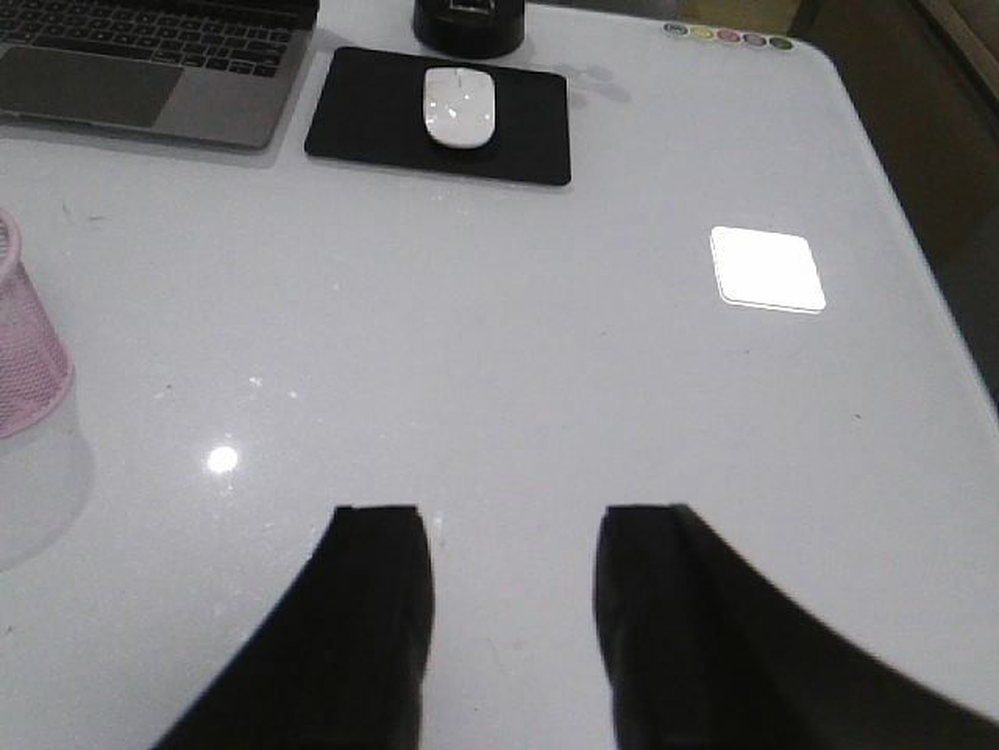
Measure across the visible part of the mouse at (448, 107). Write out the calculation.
Physical span ≈ 5.6 cm
Edge pixels: (423, 107), (494, 107)
Apparent span = 494 − 423 = 71 px
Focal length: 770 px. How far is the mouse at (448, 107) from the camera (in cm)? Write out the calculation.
Depth = focal length × physical span ÷ apparent span = 770 × 5.6 ÷ 71 = 60.7 cm
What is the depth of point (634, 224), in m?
0.587
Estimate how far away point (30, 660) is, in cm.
34.4
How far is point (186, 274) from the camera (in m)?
0.499
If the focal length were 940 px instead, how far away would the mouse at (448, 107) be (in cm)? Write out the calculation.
Depth = focal length × physical span ÷ apparent span = 940 × 5.6 ÷ 71 = 74.1 cm
